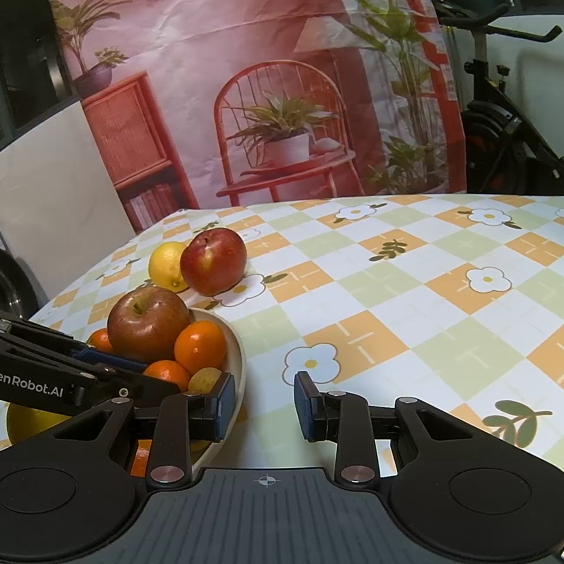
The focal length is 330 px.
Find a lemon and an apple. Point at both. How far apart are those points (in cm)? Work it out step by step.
Lemon: pixel (163, 265), depth ~ 33.4 cm
Apple: pixel (214, 261), depth ~ 29.6 cm
Gap across the image ~ 6.1 cm
Depth gap = 33.4 - 29.6 = 3.8 cm
Total distance = sqrt(gap across the image**2 + depth gap**2) = sqrt(6.1**2 + 3.8**2) = 7.2 cm
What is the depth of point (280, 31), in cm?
70.4
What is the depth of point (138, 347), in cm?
21.8
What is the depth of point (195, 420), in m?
0.097
